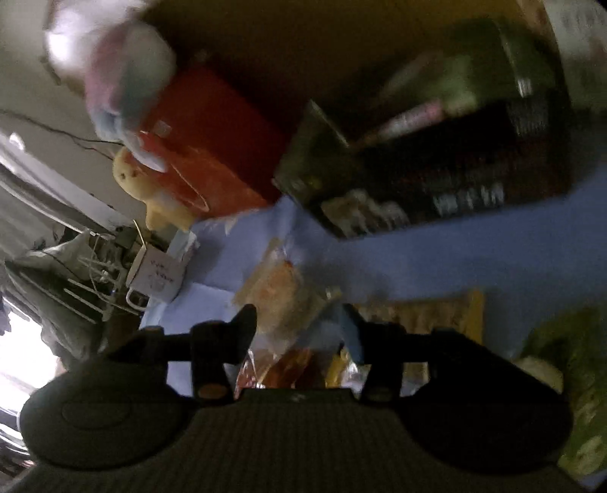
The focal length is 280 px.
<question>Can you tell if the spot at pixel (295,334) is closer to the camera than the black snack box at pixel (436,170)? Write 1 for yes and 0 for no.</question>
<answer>0</answer>
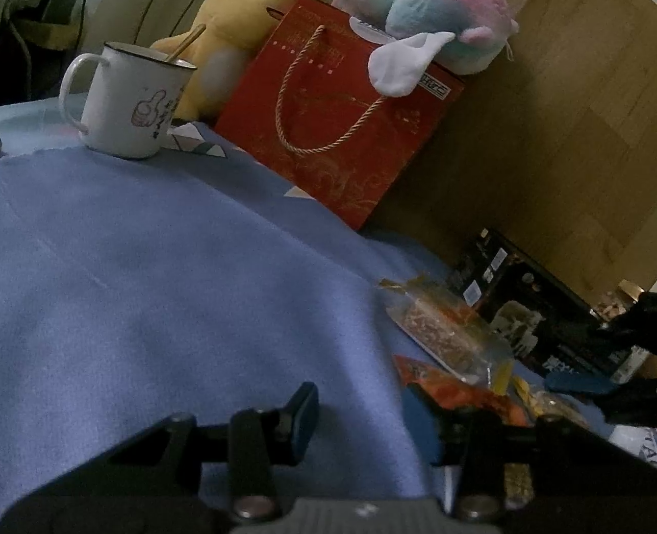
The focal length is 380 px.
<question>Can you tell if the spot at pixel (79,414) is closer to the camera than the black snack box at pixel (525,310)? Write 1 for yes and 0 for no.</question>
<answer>1</answer>
